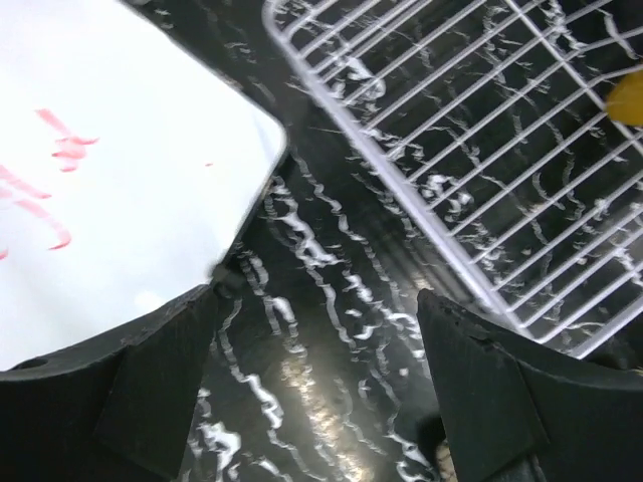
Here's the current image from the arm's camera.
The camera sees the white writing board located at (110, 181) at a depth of 28 centimetres.
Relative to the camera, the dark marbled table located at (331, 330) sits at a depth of 35 centimetres.
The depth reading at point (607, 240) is 35 centimetres.
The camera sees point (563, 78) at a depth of 37 centimetres.
